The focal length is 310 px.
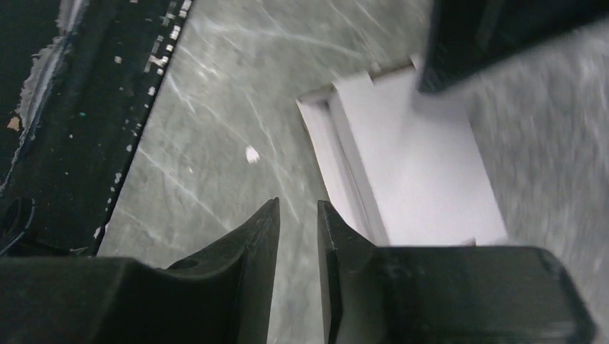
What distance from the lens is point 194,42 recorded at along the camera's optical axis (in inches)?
8.32

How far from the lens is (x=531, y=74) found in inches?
9.25

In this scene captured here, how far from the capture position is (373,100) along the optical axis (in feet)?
0.64

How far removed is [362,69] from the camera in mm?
222

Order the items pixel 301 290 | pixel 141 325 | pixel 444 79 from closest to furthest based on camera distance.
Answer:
pixel 141 325 → pixel 444 79 → pixel 301 290

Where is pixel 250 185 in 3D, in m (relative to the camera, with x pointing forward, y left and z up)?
(0.213, 0.041, -0.011)

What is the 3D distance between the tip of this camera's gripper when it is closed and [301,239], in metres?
0.07

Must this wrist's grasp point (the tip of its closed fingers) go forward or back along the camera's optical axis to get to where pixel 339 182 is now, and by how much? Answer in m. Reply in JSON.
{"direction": "forward", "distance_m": 0.070}

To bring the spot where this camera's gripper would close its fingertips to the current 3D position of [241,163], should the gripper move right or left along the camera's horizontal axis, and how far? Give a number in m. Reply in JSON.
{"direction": "left", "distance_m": 0.041}

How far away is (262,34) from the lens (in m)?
0.22

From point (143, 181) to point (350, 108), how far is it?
14.4 centimetres

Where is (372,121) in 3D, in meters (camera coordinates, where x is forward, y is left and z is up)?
(0.194, -0.039, 0.031)

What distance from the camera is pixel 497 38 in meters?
0.13

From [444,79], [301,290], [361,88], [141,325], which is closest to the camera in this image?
[141,325]

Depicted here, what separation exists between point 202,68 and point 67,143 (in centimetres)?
10.0

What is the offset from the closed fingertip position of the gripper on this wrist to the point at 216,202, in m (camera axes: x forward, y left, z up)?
(0.061, 0.058, -0.003)

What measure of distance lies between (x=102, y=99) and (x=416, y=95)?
0.671 feet

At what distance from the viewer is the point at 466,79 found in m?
0.15

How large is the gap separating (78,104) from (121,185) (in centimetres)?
6.0

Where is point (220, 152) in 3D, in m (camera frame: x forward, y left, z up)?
(0.211, 0.061, 0.012)

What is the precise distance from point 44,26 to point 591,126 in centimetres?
39.5

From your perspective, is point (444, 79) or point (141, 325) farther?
point (444, 79)

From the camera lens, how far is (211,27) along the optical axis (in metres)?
0.21

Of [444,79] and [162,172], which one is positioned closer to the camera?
[444,79]

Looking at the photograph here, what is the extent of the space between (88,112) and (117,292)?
0.710 feet

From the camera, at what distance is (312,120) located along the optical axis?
21.8 centimetres

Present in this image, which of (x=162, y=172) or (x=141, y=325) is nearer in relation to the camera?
(x=141, y=325)
